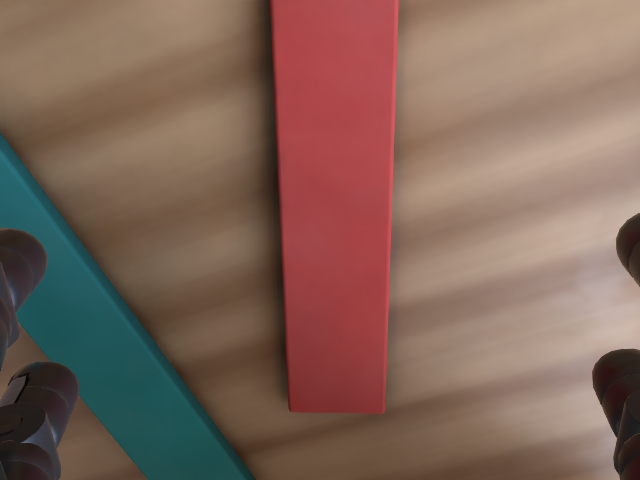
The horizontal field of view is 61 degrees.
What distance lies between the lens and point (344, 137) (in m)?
0.230

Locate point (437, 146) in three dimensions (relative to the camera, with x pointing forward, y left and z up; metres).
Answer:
(0.239, -0.051, 0.041)

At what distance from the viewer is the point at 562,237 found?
0.252 meters

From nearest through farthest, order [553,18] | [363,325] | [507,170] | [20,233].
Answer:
1. [20,233]
2. [553,18]
3. [507,170]
4. [363,325]

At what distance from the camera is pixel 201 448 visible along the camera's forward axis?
11.59 inches

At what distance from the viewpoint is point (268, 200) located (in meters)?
0.252

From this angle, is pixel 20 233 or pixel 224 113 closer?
pixel 20 233

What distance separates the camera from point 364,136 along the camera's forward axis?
229mm

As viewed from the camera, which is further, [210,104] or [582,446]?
[582,446]

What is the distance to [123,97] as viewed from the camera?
9.36 inches

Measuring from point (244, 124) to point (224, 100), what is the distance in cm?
1.3

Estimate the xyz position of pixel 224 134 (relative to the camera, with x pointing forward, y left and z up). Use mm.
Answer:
(242, 42, 47)

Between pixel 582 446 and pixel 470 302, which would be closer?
pixel 470 302

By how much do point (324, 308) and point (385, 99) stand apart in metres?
0.100

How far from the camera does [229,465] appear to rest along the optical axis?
0.977ft

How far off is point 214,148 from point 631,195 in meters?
0.187

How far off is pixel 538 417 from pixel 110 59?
27.2 cm

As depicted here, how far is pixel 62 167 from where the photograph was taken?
25.1cm

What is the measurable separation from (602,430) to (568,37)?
0.661 feet

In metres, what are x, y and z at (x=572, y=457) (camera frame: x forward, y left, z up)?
(0.298, -0.137, -0.118)

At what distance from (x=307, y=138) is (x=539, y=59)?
100 millimetres

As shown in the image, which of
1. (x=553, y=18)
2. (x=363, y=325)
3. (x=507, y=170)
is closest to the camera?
(x=553, y=18)

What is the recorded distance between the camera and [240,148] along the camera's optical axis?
0.244m
